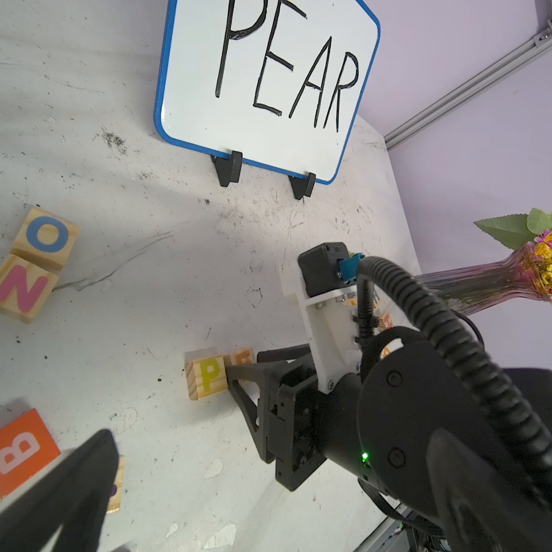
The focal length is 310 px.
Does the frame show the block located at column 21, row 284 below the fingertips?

no

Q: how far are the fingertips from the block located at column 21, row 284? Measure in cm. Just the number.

18.9

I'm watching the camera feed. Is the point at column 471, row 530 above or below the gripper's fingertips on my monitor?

below

